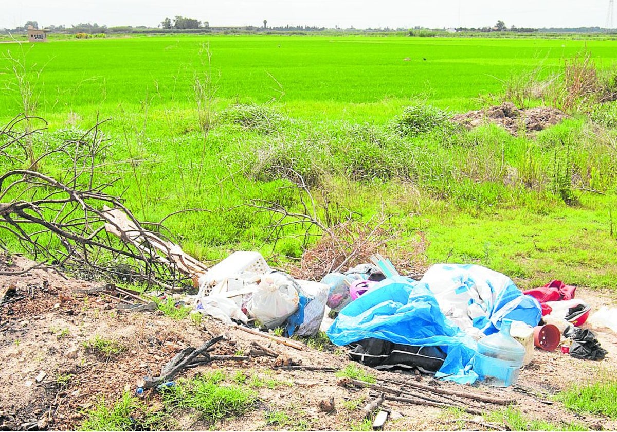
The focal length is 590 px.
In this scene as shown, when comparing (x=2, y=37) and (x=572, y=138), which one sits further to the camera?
(x=572, y=138)

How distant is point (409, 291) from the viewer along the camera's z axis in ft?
15.3

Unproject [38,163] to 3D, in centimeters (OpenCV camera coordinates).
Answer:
(-471, -91, 1034)

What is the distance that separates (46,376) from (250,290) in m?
1.81

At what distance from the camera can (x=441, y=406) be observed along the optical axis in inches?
133

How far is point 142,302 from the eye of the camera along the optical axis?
4.43m

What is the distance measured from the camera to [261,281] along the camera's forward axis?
4.70m

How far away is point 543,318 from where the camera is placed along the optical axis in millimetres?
5180

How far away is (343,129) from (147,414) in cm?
837

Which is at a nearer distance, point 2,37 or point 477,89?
point 2,37

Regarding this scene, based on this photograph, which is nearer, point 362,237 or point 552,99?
point 362,237

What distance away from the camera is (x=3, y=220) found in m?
3.69

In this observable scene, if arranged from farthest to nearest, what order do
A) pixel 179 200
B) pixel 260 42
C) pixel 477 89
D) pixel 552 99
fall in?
pixel 260 42, pixel 477 89, pixel 552 99, pixel 179 200

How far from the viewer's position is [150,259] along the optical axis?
4129mm

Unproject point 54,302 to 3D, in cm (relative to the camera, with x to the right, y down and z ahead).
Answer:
(-184, 63, 428)

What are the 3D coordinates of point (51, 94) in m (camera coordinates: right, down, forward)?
(-9.12, -4.30, 21.05)

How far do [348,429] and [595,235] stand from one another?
5.82 m

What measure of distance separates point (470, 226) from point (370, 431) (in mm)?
5316

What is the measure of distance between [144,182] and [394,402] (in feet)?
23.3

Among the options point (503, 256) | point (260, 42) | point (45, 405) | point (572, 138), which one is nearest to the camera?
point (45, 405)

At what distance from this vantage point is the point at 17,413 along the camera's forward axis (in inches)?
121

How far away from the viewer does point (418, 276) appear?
585cm

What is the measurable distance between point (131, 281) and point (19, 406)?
8.19 feet
